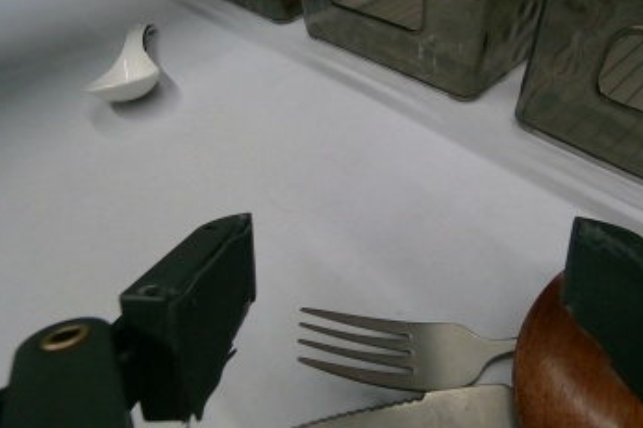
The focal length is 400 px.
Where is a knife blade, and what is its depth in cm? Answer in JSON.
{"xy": [477, 406], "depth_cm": 12.3}
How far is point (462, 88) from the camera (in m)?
0.226
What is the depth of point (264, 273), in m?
0.164
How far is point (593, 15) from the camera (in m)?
0.155
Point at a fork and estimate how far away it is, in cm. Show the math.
Location: (441, 356)
Endpoints: (402, 388), (408, 323)
Span in pixels = √((408 - 402)² + (388 - 323)²) = 65 px
Actual span ≈ 2.2 cm
Depth = focal length × actual span / span in pixels = 400 × 2.2 / 65 = 13.5 cm
